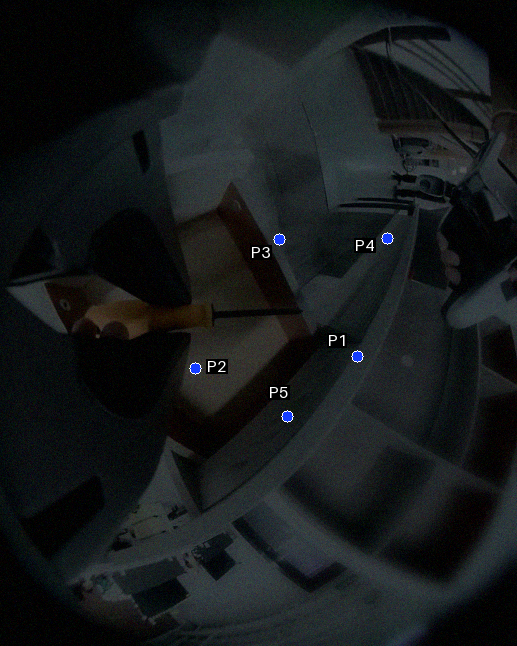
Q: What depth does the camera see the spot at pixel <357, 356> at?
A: 3.2 in
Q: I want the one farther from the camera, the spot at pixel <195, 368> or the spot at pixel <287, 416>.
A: The spot at pixel <195, 368>
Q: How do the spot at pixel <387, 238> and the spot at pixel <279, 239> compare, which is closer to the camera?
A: The spot at pixel <387, 238>
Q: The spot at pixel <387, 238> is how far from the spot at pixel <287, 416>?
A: 15.7 in
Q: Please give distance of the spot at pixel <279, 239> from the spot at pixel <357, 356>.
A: 37.3 in
